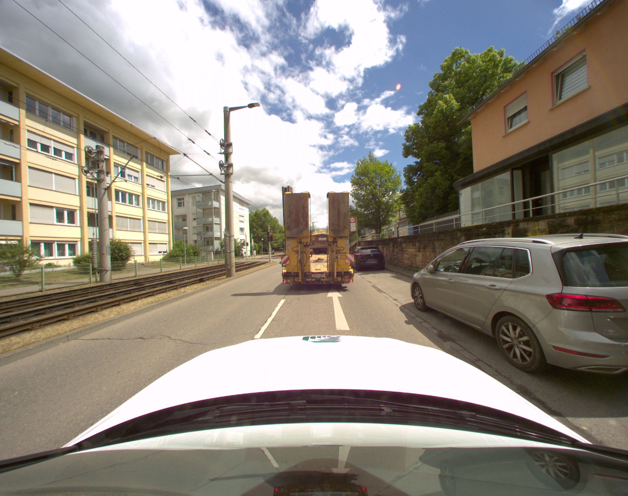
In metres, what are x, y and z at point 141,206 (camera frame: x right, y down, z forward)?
(-19.79, -4.41, 26.25)

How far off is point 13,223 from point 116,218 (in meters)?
7.55

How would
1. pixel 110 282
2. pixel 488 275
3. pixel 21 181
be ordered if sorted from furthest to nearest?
pixel 21 181 > pixel 110 282 > pixel 488 275

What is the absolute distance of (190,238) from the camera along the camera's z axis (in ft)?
155

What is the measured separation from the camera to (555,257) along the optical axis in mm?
2607

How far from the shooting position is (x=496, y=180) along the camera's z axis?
1042cm

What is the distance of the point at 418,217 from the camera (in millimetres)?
17575

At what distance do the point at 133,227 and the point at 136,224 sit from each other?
486 mm

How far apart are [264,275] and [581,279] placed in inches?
499

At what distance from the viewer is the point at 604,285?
2301 millimetres

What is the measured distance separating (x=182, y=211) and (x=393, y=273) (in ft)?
158

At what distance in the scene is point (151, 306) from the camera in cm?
607

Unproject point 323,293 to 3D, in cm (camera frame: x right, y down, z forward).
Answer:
(15, 154, 779)

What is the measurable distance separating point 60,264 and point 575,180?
31013 millimetres

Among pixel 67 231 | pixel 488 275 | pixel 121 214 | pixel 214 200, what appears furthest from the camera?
pixel 214 200

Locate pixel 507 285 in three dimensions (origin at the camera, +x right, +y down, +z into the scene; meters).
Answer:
(2.40, 0.49, 2.98)

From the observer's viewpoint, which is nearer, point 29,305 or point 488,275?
point 488,275

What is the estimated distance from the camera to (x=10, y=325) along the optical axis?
5.70m

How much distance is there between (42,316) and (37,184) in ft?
59.1

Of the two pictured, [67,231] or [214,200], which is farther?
[214,200]

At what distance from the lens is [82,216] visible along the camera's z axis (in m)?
20.1

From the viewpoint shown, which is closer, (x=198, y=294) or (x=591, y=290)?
(x=591, y=290)

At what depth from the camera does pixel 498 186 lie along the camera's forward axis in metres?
10.4
